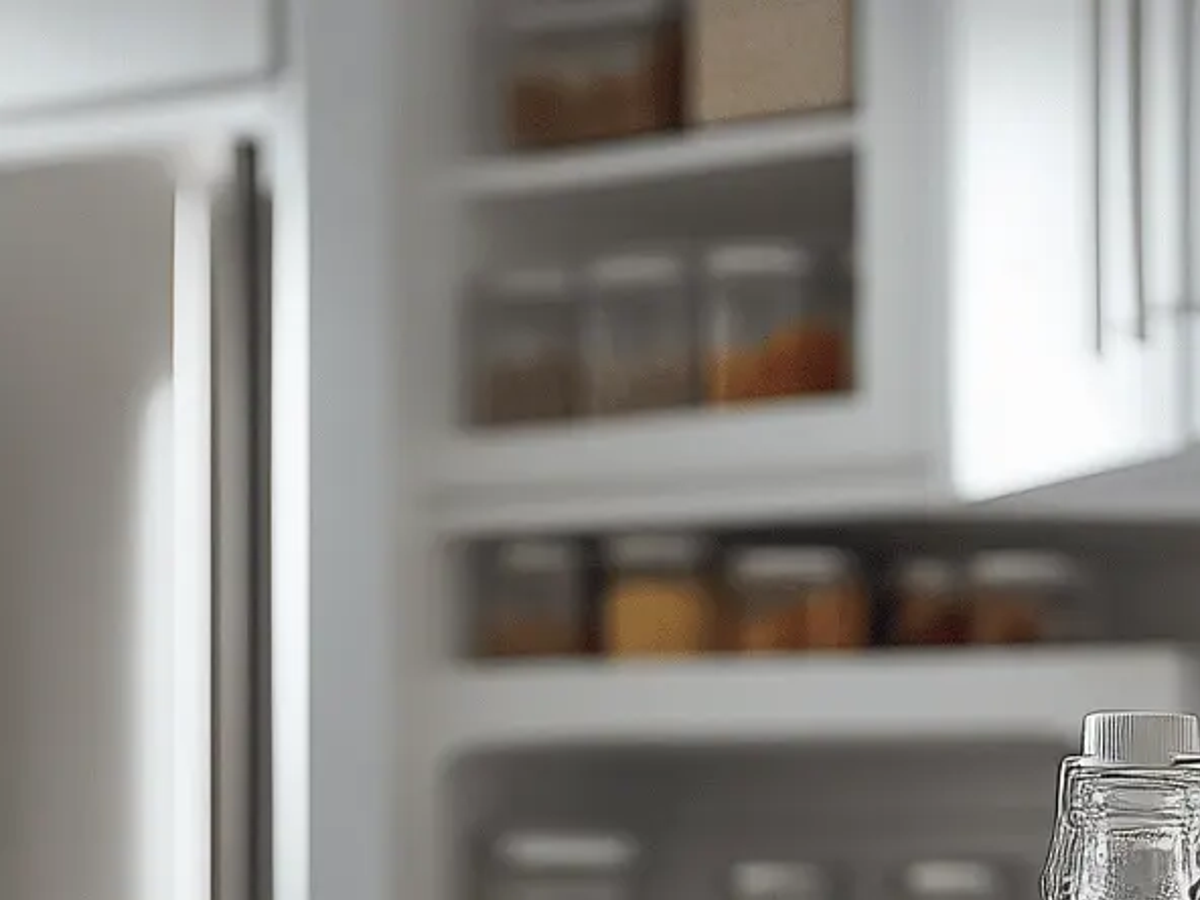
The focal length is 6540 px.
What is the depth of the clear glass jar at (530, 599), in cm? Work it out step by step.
Opposite edges: (530, 537), (530, 660)
Actual span ≈ 4.1 cm
Span in the image = 660 - 537 = 123 px
Depth = focal length × actual span / span in the image = 6540 × 4.1 / 123 = 218.0 cm
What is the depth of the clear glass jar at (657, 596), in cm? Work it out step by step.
Opposite edges: (657, 532), (657, 659)
Actual span ≈ 4.2 cm
Span in the image = 659 - 532 = 127 px
Depth = focal length × actual span / span in the image = 6540 × 4.2 / 127 = 216.3 cm
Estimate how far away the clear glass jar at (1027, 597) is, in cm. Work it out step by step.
Opposite edges: (965, 593), (1089, 593)
Actual span ≈ 4.1 cm
Span in the image = 1089 - 965 = 124 px
Depth = focal length × actual span / span in the image = 6540 × 4.1 / 124 = 216.2 cm
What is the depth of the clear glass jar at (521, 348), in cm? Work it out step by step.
Opposite edges: (520, 269), (520, 428)
Actual span ≈ 5.3 cm
Span in the image = 428 - 269 = 159 px
Depth = focal length × actual span / span in the image = 6540 × 5.3 / 159 = 218.0 cm
